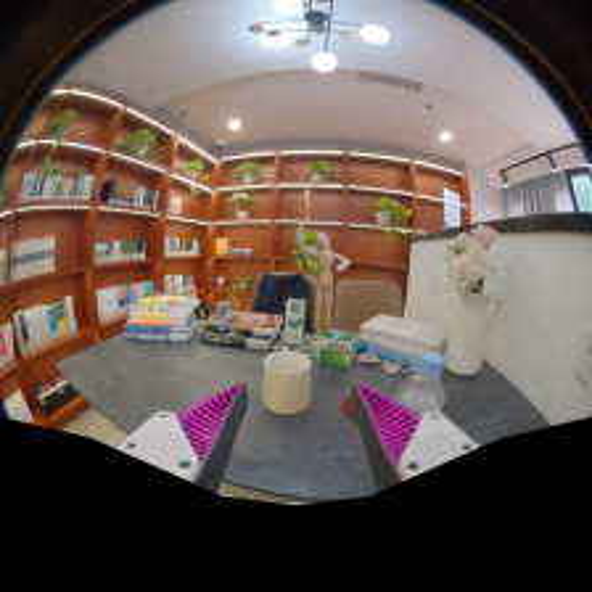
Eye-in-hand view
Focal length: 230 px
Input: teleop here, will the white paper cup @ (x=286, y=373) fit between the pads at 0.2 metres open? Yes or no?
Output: Yes
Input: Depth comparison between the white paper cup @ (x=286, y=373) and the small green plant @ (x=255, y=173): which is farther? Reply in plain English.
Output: That's the small green plant.
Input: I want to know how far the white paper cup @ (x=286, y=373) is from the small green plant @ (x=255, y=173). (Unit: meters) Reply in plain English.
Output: ~2.59 metres
